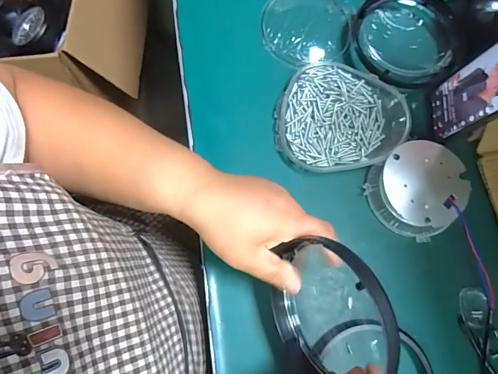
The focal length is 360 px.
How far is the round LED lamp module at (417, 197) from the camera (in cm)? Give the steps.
Edge pixels: (379, 222), (458, 157)
True size: about 11.8 cm
Size in the image = sqrt((458 - 379)^2 + (222 - 157)^2) = 102 px
Distance from the camera = focal length * true size / size in the image = 360 * 11.8 / 102 = 41.6 cm
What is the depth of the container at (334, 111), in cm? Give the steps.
Edge pixels: (275, 118), (410, 118)
True size: about 16.5 cm
Size in the image = 410 - 275 = 135 px
Distance from the camera = focal length * true size / size in the image = 360 * 16.5 / 135 = 44.0 cm
